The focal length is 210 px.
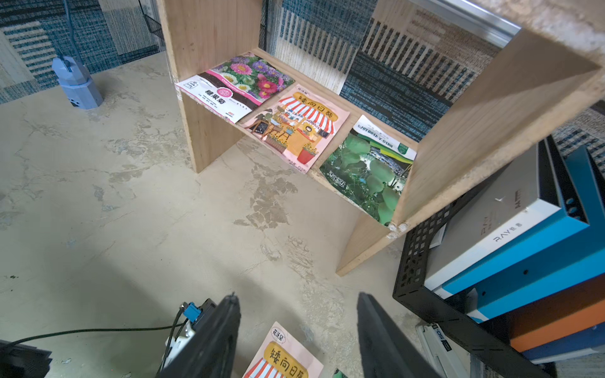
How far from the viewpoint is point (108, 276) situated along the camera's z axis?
0.350 m

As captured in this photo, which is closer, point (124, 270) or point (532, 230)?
point (532, 230)

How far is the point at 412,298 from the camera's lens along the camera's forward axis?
422 mm

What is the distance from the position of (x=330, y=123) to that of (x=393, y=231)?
0.632 ft

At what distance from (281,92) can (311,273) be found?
1.099 ft

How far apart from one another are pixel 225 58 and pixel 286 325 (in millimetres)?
459

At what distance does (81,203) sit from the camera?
399mm

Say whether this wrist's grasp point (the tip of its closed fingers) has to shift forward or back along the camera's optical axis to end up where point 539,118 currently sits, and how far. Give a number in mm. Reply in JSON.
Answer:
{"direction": "forward", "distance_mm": 56}

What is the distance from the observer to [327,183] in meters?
0.298

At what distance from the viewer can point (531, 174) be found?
0.892 feet

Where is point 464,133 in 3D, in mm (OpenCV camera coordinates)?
(193, -59, 247)

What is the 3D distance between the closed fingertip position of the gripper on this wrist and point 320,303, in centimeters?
35.8

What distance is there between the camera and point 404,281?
0.452 m

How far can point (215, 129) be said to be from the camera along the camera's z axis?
46.6 centimetres

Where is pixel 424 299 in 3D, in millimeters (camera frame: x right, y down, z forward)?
(240, 199, 405)

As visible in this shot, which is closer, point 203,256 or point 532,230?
point 532,230

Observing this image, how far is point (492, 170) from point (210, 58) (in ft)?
1.324

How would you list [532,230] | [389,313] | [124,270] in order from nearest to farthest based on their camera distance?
[532,230] → [124,270] → [389,313]

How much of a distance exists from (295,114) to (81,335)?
441 mm

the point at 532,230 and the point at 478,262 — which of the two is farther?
the point at 478,262

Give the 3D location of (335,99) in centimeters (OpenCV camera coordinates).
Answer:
(7.2, -16.0, 41.6)

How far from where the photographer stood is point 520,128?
16.2 cm

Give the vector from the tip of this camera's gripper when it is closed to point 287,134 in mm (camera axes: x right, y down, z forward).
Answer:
(-18, -124, 222)

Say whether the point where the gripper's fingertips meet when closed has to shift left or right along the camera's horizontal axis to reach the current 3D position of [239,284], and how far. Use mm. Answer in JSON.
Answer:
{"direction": "left", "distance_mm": 111}

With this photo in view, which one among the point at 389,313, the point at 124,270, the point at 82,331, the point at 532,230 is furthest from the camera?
the point at 389,313

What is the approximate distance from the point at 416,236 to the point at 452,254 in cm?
16.4

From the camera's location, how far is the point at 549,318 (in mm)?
328
